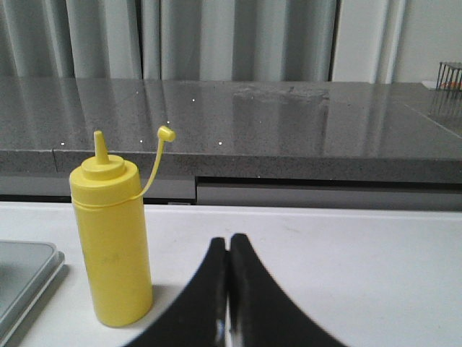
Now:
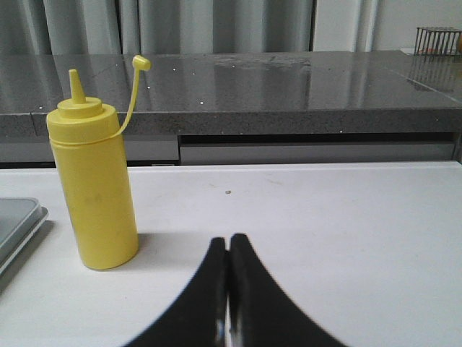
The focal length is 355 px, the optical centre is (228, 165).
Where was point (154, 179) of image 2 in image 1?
[170, 220]
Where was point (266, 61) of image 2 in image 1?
[284, 92]
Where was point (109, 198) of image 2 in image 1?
[126, 257]
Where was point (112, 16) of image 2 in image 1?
[135, 43]
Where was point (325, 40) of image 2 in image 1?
[346, 68]
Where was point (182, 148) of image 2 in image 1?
[199, 187]
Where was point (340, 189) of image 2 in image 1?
[359, 241]
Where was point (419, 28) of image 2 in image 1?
[441, 63]
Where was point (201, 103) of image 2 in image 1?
[220, 143]
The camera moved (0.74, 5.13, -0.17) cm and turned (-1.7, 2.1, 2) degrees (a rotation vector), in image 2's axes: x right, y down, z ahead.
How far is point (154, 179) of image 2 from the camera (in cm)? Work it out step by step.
Match in image 1: (170, 220)
Lens distortion: small
Without the rotation = (170, 220) rotated by (1.7, -2.1, -2) degrees = (159, 212)
Parallax in y = 212 - 179 = 33 px
Pixels from centre = 212 - 165 = 47 px
Depth = (focal length * move down - pixels from centre * move ahead) / parallax = (355 * 5.13 - 47 * (-0.17)) / 33 = (1821.15 - (-7.99)) / 33 = 1829.14 / 33 = 55.4 cm
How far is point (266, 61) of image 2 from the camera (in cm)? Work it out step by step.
Match in image 1: (284, 92)
Lens distortion: small
Without the rotation = (284, 92) rotated by (1.7, -2.1, -2) degrees = (268, 80)
Parallax in y = 80 - 61 = 19 px
Pixels from centre = 80 - 165 = -85 px
Depth = (focal length * move down - pixels from centre * move ahead) / parallax = (355 * 5.13 - (-85) * (-0.17)) / 19 = (1821.15 - 14.45) / 19 = 1806.7 / 19 = 95.1 cm
